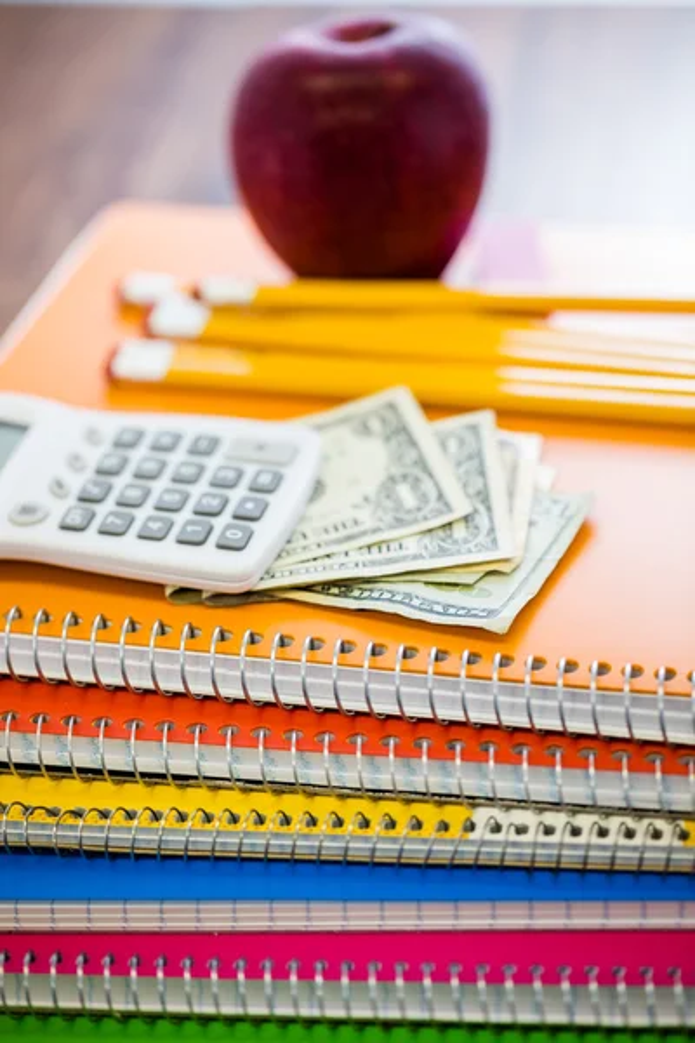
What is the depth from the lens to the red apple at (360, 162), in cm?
64.1
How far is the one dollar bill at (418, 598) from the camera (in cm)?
54.0
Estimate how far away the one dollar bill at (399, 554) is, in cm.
55.3
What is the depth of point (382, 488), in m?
0.58
